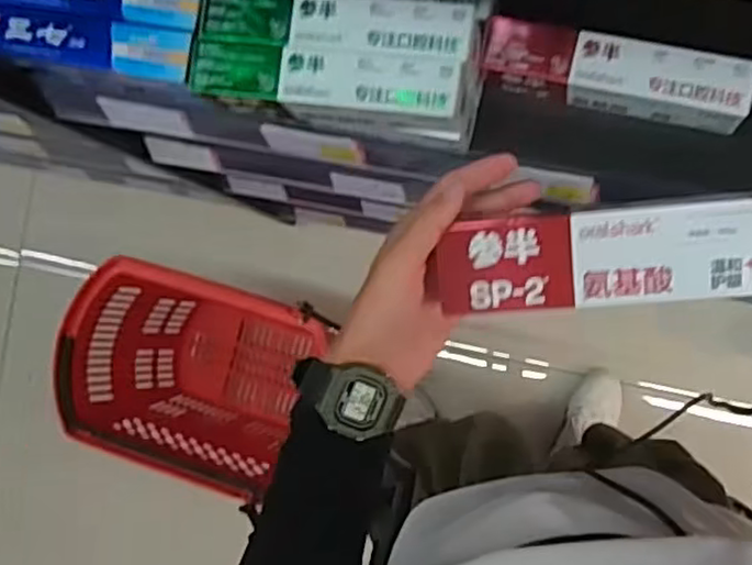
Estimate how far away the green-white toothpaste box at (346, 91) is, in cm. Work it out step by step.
Edge pixels: (192, 55), (465, 94)
Actual size ≈ 23.0 cm
Size in pixels = sqrt((465 - 192)^2 + (94 - 55)^2) = 276 px
Focal length ≈ 740 px
Depth = focal length * actual size / size in pixels = 740 * 23.0 / 276 = 61.7 cm
